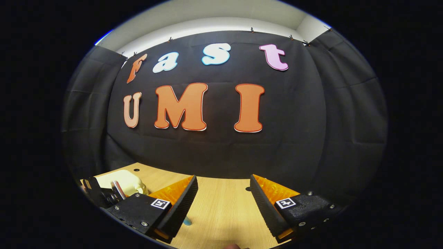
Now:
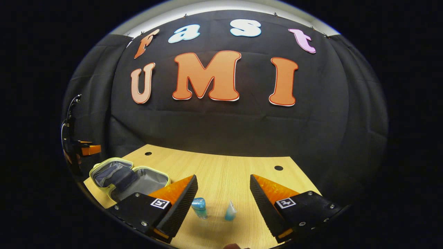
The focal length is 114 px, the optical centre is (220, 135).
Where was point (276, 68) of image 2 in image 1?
[240, 95]
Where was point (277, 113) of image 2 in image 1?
[244, 140]
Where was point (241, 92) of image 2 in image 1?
[208, 122]
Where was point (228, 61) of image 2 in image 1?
[197, 93]
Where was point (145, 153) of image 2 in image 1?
[134, 169]
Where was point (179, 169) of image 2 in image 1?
[157, 186]
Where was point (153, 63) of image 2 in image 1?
[140, 93]
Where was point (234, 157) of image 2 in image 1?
[207, 179]
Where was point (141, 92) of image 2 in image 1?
[131, 117]
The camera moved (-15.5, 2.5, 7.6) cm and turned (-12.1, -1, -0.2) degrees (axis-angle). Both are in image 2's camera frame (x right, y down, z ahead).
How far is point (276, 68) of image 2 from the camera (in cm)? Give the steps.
Match in image 1: (240, 95)
Lens distortion: too large to triangulate
Depth by eye ≈ 42.8 cm
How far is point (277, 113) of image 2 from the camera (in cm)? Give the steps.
Match in image 1: (244, 140)
Lens distortion: too large to triangulate
Depth by eye ≈ 53.4 cm
